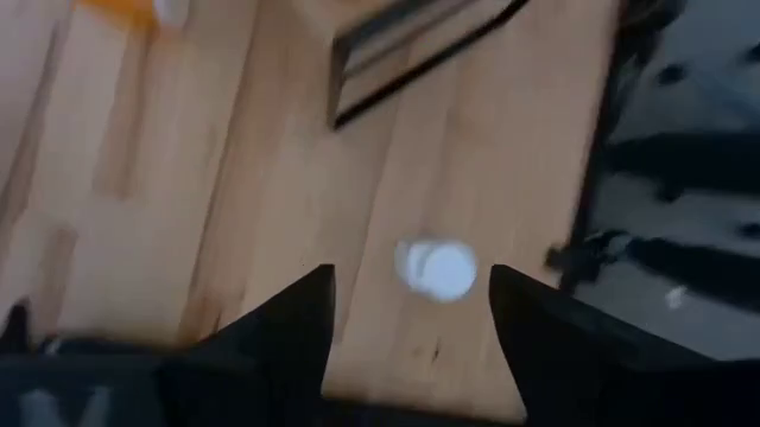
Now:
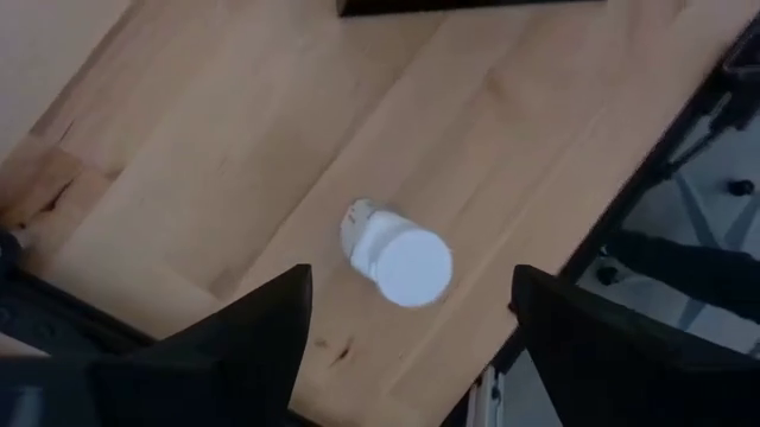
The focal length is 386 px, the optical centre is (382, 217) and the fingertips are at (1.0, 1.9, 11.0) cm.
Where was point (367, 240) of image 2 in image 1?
[412, 267]
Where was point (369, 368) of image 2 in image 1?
[460, 356]
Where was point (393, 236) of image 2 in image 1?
[426, 259]
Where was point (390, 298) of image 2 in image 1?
[441, 297]
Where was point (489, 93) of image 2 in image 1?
[454, 128]
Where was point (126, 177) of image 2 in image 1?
[249, 293]
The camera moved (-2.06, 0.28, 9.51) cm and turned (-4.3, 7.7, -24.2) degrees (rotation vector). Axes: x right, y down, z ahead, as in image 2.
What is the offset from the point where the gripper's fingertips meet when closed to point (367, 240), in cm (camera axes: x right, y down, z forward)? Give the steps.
In image 1: (412, 267)
Lens distortion: small
Corrected for the turn = (412, 267) rotated by (4.3, -7.7, 24.2) degrees = (345, 236)
Disparity in x = 345 - 367 = -22 px
Pixels from centre = 345 - 382 = -37 px
Depth = (focal length * move right - pixels from centre * move ahead) / disparity = (386 * (-2.06) - (-37) * 9.51) / (-22) = (-795.16 - (-351.87)) / (-22) = -443.29 / (-22) = 20.1 cm
Right of the camera = (x - centre x) * depth / focal length = (367 - 382) * 20.1 / 386 = -0.8 cm
Down from the camera = (y - centre y) * depth / focal length = (240 - 217) * 20.1 / 386 = 1.2 cm
Offset = (right, down, depth) - fingertips = (-0.8, 1.2, 20.1) - (1.0, 1.9, 11.0) = (-1.8, -0.7, 9.1) cm
Between the fingers? no
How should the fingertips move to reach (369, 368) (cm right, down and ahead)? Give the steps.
In image 1: (460, 356)
Lens distortion: small
Corrected for the turn = (460, 356) rotated by (4.3, -7.7, 24.2) degrees = (352, 332)
Disparity in y = 332 - 368 = -36 px
Pixels from centre = 332 - 217 = 115 px
Depth = (focal length * move down - pixels from centre * move ahead) / disparity = (386 * 0.28 - 115 * 9.51) / (-36) = (108.08 - 1093.65) / (-36) = -985.57 / (-36) = 27.4 cm
Right of the camera = (x - centre x) * depth / focal length = (369 - 382) * 27.4 / 386 = -0.9 cm
Down from the camera = (y - centre y) * depth / focal length = (368 - 217) * 27.4 / 386 = 10.7 cm
Offset = (right, down, depth) - fingertips = (-0.9, 10.7, 27.4) - (1.0, 1.9, 11.0) = (-1.9, 8.8, 16.4) cm
Between the fingers? no
